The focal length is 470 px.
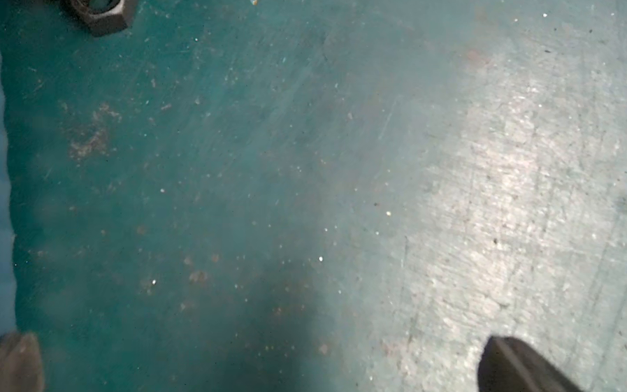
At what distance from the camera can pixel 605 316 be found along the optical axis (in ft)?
0.581

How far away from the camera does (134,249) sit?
161mm

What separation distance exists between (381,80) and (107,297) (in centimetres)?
12.1

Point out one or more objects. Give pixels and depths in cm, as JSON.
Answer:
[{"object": "black nut", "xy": [103, 1], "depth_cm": 16.9}]

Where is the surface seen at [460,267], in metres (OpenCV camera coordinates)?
(0.049, 0.021, 0.173)

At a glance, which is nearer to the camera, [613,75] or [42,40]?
[42,40]

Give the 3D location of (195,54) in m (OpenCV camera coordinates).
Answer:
(-0.046, -0.051, 0.171)

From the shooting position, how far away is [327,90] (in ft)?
0.575

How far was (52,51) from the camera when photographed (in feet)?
0.540

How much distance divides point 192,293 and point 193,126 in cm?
5.4

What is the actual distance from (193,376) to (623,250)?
150 millimetres

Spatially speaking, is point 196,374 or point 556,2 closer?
point 196,374

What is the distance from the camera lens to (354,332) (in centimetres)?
16.7

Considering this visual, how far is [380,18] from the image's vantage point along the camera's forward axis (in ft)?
0.593

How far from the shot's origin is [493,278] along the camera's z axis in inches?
6.86

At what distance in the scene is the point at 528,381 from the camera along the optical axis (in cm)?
9.3

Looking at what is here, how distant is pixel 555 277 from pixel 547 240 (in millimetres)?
11
